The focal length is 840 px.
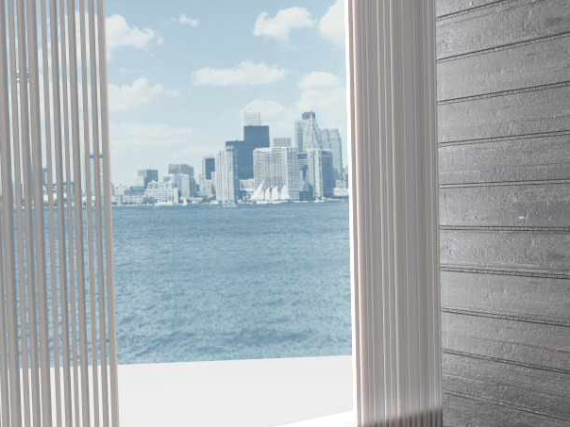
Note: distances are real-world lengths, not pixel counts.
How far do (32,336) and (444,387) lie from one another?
1.24 metres

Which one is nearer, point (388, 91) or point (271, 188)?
point (388, 91)

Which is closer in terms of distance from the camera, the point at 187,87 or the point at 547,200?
the point at 547,200

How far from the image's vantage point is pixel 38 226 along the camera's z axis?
230 centimetres

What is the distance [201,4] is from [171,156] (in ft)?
19.1

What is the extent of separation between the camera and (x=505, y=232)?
238cm

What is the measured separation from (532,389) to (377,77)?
1268 millimetres

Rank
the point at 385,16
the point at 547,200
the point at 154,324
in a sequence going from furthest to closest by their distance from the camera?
the point at 154,324 → the point at 385,16 → the point at 547,200

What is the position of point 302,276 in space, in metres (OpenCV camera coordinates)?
(0.66, 2.42, 32.03)

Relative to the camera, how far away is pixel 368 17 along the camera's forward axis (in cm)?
303

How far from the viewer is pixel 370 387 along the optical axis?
3032mm

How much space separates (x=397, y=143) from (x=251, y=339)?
29.2 m

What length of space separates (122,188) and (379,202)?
94.9ft

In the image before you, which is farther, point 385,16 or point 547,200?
point 385,16

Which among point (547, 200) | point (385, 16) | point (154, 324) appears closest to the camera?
point (547, 200)

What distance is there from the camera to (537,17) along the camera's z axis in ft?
7.47

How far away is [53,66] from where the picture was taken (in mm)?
2328

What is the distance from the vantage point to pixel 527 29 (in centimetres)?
230

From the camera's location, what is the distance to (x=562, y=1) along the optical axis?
2214mm

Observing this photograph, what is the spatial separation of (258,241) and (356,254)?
28.9 meters

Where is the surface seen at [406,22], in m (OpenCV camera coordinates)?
(0.45, -0.71, 3.13)

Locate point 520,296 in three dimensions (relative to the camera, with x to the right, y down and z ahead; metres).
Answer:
(0.65, 0.23, 2.34)

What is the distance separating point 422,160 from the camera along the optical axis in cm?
319
